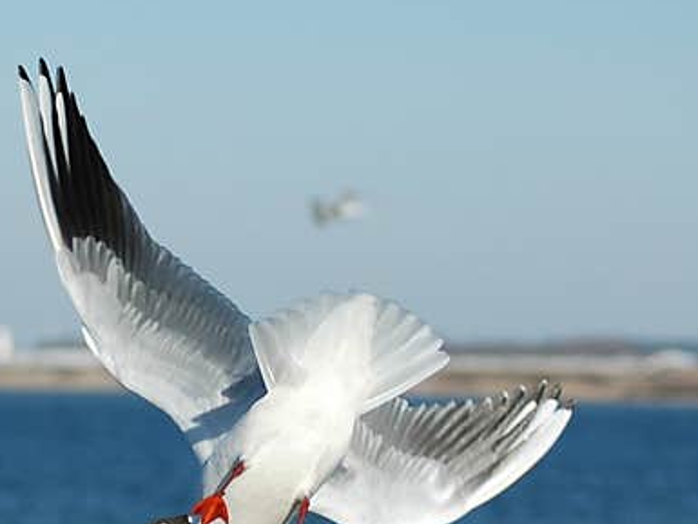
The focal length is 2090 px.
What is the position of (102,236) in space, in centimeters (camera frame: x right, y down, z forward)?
(-84, -9, 715)

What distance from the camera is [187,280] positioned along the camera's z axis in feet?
23.3

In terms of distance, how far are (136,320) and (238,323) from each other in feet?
1.19

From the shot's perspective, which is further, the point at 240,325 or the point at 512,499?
the point at 512,499

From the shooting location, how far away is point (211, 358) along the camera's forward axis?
6.88 meters

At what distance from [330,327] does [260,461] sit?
66 centimetres

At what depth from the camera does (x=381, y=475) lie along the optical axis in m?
6.86

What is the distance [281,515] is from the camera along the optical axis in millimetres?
5608

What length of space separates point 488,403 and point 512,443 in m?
0.22

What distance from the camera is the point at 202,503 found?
545 centimetres

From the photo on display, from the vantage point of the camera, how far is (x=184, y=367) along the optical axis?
691 cm

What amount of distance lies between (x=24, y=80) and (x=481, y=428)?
194 centimetres

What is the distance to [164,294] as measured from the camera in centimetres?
706

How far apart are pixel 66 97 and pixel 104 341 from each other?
2.82ft

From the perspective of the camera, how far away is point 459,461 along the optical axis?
699cm

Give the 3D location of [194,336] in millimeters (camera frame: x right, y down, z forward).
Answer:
(-513, 247, 6940)

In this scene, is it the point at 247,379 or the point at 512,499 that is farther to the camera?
the point at 512,499

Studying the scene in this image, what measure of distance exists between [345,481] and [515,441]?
0.65 metres

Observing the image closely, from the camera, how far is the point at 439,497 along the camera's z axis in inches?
267

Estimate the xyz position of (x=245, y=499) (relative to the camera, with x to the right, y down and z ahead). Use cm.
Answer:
(-28, 64, 559)
